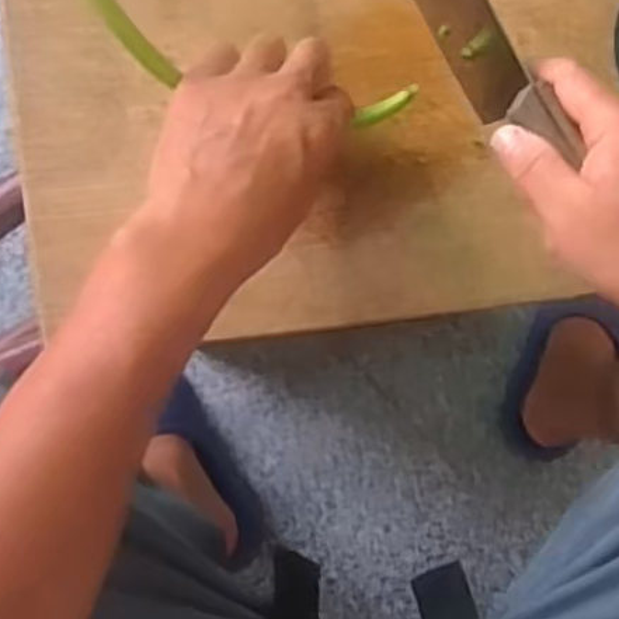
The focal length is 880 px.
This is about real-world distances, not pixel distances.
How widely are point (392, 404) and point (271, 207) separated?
51.2cm

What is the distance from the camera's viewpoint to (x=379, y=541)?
0.88 meters

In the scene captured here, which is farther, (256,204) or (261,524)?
(261,524)

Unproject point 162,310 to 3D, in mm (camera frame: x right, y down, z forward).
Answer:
(-62, 1, 390)

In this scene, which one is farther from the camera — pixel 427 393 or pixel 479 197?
pixel 427 393

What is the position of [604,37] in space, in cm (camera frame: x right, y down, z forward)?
(18.3, -16.9, 53.5)

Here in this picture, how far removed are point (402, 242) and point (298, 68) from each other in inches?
5.22

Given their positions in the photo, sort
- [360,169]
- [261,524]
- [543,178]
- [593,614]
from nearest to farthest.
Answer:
[543,178] → [593,614] → [360,169] → [261,524]

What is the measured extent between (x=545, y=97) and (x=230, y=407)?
1.833ft

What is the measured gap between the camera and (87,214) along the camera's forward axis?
0.51m

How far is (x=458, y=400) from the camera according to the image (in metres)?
0.89

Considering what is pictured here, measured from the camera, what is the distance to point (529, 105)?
1.347 ft

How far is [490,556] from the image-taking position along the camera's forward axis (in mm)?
875

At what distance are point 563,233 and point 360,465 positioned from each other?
539 millimetres

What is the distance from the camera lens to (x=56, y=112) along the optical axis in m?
0.50

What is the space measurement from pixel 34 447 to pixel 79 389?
2.9cm

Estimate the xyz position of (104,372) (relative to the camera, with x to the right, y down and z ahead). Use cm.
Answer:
(-8.4, 2.7, 38.0)

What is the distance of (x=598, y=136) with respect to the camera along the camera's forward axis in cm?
39.1

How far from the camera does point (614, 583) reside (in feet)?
1.49

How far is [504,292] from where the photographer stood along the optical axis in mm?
541

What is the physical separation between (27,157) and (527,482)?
0.60m

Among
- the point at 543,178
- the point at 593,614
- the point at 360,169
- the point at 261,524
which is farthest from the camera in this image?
the point at 261,524

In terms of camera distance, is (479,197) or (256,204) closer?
(256,204)
